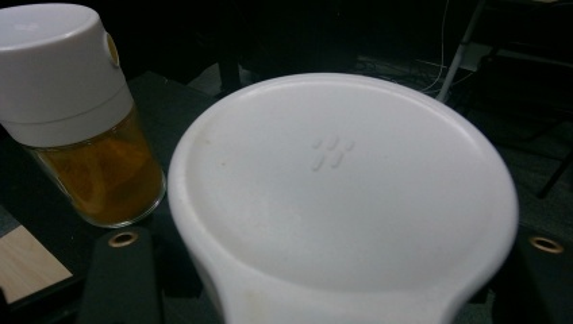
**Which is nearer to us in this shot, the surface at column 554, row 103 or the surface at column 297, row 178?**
the surface at column 297, row 178

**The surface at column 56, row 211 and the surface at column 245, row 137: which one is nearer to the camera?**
the surface at column 245, row 137

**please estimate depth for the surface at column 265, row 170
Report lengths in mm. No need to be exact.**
approx. 78 mm

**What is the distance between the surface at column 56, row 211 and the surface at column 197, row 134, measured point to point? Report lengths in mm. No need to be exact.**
approx. 199 mm

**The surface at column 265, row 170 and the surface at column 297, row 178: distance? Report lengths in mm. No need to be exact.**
approx. 9 mm

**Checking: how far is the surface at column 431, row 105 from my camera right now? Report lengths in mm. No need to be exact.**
approx. 90 mm

